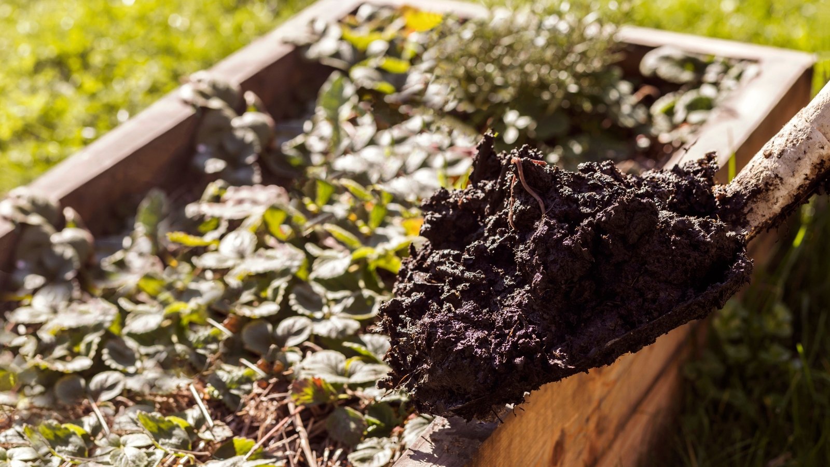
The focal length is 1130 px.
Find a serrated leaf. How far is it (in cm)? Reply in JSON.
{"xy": [164, 430], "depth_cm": 91.7}
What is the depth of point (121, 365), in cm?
101.6
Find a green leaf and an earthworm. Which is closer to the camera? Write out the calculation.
Green leaf: at (61, 438), depth ≈ 92.7 cm
Earthworm: at (525, 184), depth ≈ 81.6 cm
Compare the depths: 81.6 < 92.7
Answer: earthworm
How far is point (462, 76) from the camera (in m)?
1.28
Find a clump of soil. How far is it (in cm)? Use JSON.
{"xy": [553, 277], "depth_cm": 79.2}
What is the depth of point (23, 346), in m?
1.08
